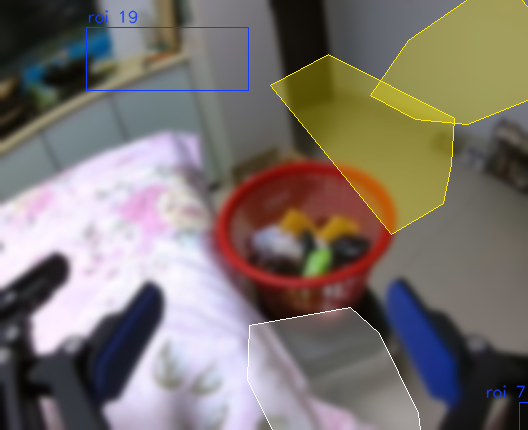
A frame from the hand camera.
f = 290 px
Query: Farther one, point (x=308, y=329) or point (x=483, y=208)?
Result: Point (x=483, y=208)
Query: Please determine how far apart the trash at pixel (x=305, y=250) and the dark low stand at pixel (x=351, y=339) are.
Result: 16.1 centimetres
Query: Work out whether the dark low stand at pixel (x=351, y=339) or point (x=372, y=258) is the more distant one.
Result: The dark low stand at pixel (x=351, y=339)
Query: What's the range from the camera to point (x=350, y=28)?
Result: 186.9 centimetres
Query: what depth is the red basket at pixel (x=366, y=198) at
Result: 36.6 centimetres
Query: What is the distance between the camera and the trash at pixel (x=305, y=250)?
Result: 36.2 centimetres
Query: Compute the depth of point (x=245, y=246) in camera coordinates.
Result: 38.6 centimetres
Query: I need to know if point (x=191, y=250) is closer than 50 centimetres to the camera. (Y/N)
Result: Y
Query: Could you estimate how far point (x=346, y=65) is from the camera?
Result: 215.9 centimetres
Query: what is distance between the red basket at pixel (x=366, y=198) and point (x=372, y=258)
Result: 12.6 centimetres
